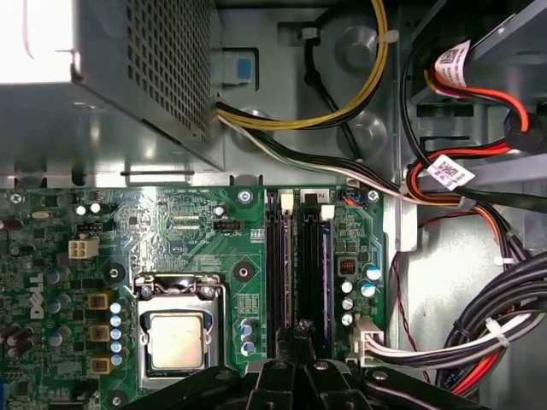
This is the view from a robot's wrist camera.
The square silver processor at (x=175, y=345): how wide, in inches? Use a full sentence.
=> The real-world width of the square silver processor at (x=175, y=345) is close to 1.2 in.
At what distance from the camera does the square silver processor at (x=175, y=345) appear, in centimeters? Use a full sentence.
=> The distance between the lens and the square silver processor at (x=175, y=345) is 18.9 cm.
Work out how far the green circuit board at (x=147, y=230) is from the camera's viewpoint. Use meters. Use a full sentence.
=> Along the camera's viewing axis, the green circuit board at (x=147, y=230) is 0.194 m out.
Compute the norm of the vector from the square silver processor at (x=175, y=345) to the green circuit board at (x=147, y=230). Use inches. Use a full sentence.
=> The square silver processor at (x=175, y=345) and the green circuit board at (x=147, y=230) are 2.6 in apart.
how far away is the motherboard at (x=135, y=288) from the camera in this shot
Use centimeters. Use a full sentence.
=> Seen from the camera, the motherboard at (x=135, y=288) lies at a depth of 19.1 cm.
